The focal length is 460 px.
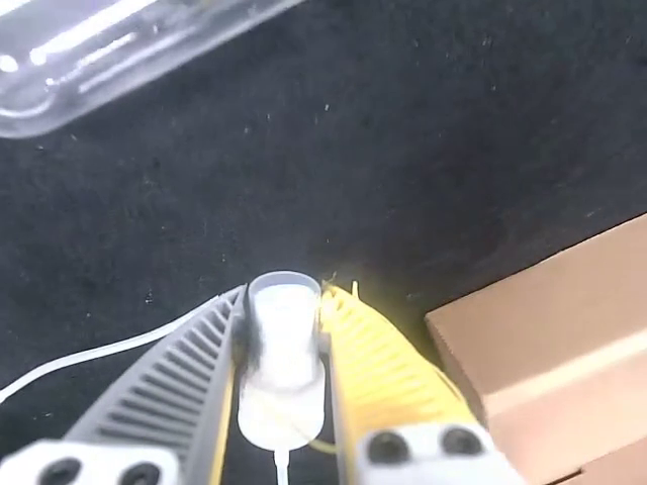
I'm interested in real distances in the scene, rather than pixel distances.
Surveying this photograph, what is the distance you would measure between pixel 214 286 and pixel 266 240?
2.7cm

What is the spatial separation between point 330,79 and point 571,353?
0.12 meters

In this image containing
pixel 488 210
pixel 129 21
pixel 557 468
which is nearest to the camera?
pixel 129 21

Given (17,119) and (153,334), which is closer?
(17,119)

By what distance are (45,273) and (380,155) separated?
0.411ft

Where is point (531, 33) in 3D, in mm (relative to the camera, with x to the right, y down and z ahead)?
(70, -65, 148)

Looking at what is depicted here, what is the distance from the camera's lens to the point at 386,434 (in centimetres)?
7.8

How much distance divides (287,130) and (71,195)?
0.247ft

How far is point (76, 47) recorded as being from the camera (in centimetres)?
13.6

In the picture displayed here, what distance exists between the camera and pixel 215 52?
0.460ft

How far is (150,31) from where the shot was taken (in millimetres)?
133

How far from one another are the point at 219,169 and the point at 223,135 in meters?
0.01

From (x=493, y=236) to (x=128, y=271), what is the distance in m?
0.14

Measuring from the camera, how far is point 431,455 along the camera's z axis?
7.4 cm

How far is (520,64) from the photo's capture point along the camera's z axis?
152 millimetres

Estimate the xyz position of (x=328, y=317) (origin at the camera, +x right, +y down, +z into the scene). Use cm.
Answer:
(0.4, 2.1, 11.8)

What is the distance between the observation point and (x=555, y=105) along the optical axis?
0.521 ft

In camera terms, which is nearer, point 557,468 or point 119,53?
point 119,53

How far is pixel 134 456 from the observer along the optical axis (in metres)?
0.07

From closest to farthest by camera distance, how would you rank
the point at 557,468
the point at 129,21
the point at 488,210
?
1. the point at 129,21
2. the point at 488,210
3. the point at 557,468

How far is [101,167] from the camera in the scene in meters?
0.15

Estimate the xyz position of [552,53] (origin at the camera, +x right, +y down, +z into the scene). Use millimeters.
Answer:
(79, -60, 151)
